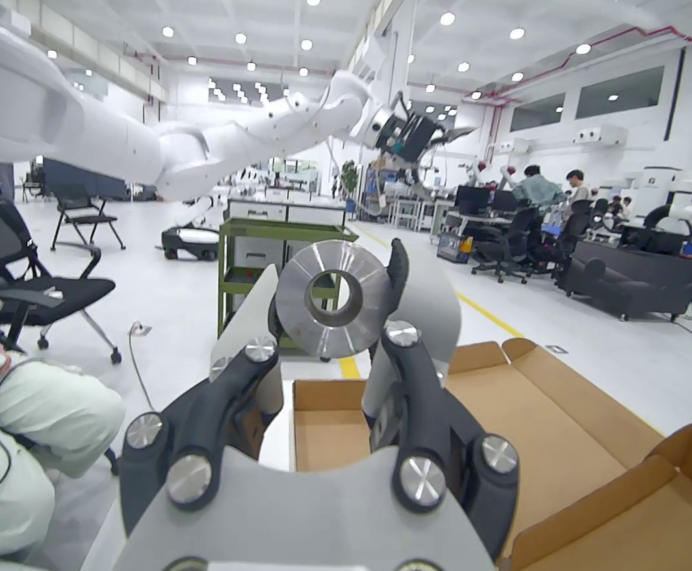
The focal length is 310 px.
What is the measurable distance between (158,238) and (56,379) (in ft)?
11.952

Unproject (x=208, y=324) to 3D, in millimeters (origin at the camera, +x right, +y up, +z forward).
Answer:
(-912, -257, 2010)

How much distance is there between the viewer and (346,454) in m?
0.515

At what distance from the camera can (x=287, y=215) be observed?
178.1 cm

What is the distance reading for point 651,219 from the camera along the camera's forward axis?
8.650ft

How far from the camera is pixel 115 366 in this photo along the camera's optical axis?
1.485 meters

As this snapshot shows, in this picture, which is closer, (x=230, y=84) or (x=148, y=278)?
(x=148, y=278)

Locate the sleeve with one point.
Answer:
[304, 316]

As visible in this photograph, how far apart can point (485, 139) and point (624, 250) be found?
4678mm

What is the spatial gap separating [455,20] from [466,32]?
0.398m

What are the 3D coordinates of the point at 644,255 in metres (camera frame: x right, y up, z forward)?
(2.510, 0.246, 2.629)

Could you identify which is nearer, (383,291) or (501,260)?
(383,291)

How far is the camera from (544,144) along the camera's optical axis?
601.5 cm

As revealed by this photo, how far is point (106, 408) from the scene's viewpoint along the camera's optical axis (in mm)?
743

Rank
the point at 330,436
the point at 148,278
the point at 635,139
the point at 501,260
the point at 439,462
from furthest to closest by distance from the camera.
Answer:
the point at 635,139 > the point at 501,260 > the point at 148,278 > the point at 330,436 > the point at 439,462

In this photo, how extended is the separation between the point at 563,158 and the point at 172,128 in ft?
23.234

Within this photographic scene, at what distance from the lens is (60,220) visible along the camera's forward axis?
2995 mm

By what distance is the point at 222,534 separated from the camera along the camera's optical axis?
52 mm
